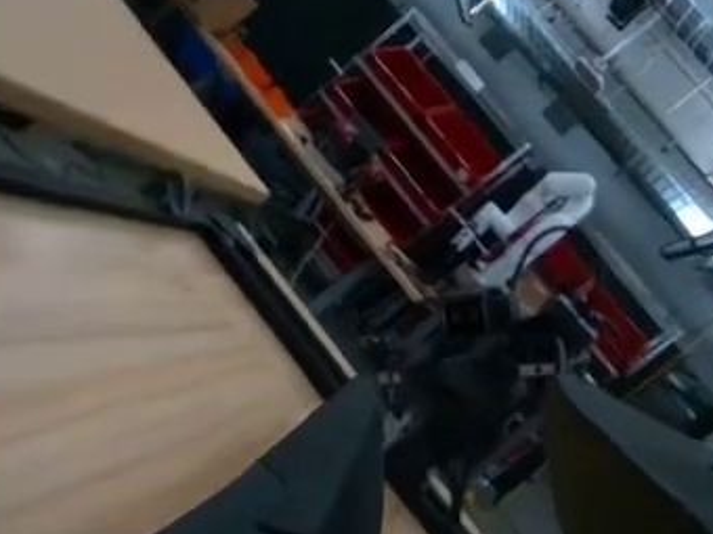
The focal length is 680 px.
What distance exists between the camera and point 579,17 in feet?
14.565

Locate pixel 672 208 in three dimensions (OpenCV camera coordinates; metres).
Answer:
(2.230, -0.416, 4.640)

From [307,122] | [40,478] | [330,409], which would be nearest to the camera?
[330,409]

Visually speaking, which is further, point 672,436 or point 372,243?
point 372,243

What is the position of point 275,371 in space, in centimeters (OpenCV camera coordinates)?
(-8.4, 11.2, 72.8)

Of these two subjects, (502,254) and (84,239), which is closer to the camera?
(84,239)

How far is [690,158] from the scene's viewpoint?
425.2 centimetres

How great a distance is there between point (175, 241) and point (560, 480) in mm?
696

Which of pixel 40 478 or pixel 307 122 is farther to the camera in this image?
pixel 307 122

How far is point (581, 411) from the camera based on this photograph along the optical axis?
0.281ft

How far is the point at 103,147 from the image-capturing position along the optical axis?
2.396 ft

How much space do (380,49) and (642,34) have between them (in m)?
1.729

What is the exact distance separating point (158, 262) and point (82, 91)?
0.194 meters

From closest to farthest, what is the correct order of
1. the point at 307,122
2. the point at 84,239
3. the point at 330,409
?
the point at 330,409 < the point at 84,239 < the point at 307,122

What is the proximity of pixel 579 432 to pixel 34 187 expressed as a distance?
54.2 cm

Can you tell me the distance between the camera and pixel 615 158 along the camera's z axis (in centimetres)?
479.5

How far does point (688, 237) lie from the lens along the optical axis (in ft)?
15.252

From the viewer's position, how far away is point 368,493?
0.277 feet

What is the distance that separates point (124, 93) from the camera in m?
0.828

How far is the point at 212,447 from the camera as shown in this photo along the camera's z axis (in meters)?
0.518

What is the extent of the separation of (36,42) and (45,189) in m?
0.224

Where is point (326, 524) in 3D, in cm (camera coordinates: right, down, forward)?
(-0.3, 2.4, 6.2)

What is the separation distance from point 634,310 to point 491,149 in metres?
1.521
